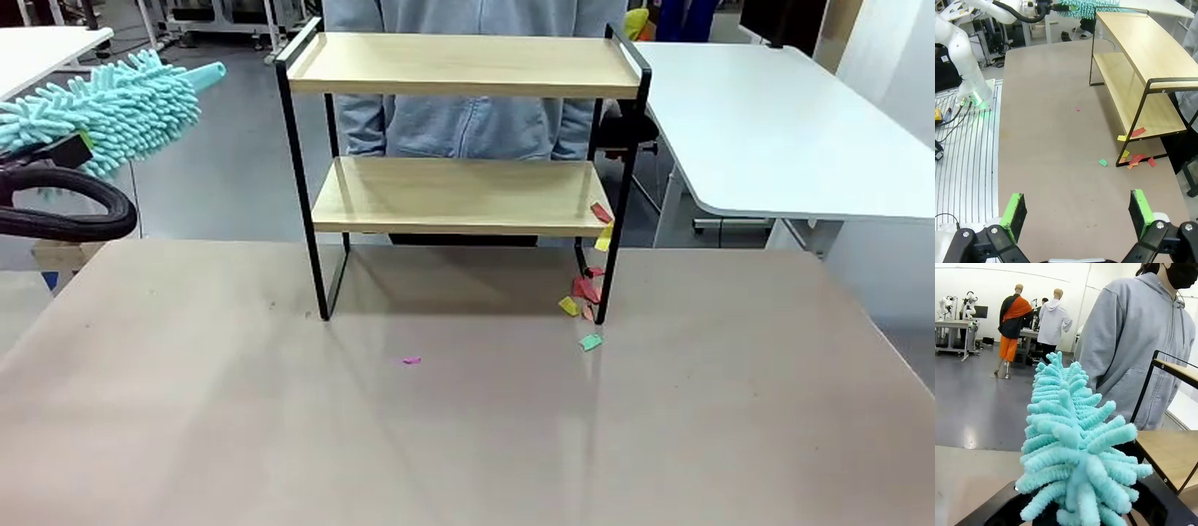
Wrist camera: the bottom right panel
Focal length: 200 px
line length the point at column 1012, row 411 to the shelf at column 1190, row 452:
2.15 metres
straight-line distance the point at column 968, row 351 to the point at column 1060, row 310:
2.40 metres
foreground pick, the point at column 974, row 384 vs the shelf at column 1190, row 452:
the shelf at column 1190, row 452
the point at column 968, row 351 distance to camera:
3.93 metres
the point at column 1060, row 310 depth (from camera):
2.75 metres
